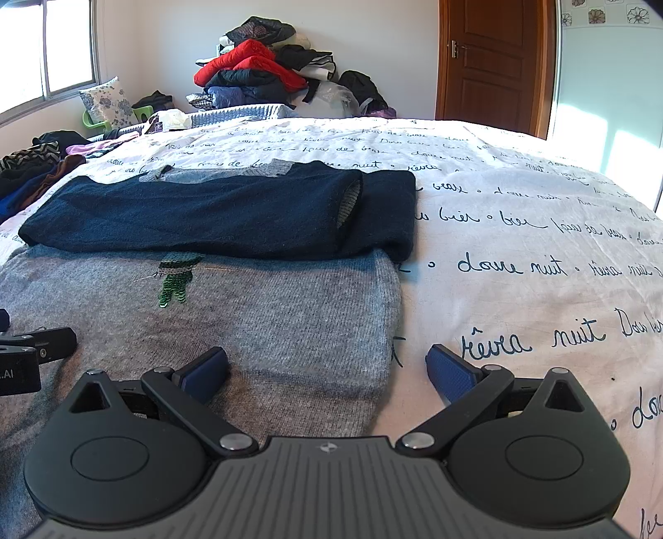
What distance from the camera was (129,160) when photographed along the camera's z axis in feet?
1.566

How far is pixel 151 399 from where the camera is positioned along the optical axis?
71 mm

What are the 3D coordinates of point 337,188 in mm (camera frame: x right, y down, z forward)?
(7, -62, 213)

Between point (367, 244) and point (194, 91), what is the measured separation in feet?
9.415

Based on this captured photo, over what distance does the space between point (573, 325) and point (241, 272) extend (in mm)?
212

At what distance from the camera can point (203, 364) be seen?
0.108 metres

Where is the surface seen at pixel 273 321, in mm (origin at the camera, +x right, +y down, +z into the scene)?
(-28, 23, 157)

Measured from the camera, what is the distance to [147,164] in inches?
16.39

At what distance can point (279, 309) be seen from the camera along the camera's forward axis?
164 millimetres

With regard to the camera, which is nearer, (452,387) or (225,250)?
(452,387)

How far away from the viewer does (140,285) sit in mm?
182

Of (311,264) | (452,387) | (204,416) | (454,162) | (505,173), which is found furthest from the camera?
(454,162)

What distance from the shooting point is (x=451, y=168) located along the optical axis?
349 millimetres

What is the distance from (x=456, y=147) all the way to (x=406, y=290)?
37.5 centimetres

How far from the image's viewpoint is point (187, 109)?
7.599 ft

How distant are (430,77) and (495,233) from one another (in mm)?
2370

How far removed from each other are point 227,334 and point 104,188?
292mm

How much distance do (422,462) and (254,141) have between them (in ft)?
1.741

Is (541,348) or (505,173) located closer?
(541,348)

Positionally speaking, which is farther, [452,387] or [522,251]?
[522,251]

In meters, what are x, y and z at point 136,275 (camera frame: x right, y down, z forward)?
(-0.137, -0.001, 0.192)

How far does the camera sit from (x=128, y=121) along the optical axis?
1801mm

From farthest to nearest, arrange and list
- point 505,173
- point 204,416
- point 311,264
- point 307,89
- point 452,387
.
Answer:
point 307,89 → point 505,173 → point 311,264 → point 452,387 → point 204,416
